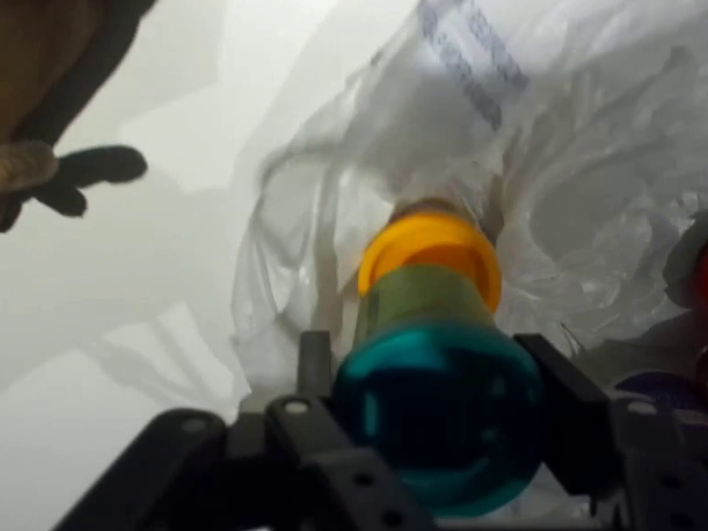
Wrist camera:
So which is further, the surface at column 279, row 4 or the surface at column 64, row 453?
the surface at column 64, row 453

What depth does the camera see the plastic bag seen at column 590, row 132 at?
approximately 25.9 cm

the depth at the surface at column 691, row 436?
approximately 13.1 cm

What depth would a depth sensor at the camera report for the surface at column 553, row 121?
approximately 25.9 cm

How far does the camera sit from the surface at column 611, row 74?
approximately 24.9 cm

